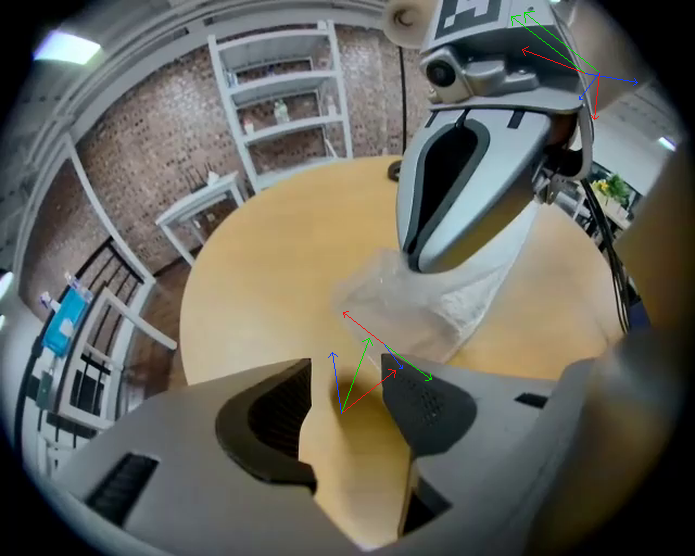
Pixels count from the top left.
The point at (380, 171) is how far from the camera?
Around 45.4cm

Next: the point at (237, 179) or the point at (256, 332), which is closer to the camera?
The point at (256, 332)

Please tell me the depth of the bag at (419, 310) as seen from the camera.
Around 13.7cm

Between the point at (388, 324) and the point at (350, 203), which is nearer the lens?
The point at (388, 324)

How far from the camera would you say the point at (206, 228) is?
Around 172.0cm

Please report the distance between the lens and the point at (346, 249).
Around 21.2cm

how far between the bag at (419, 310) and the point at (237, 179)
Around 173.8cm

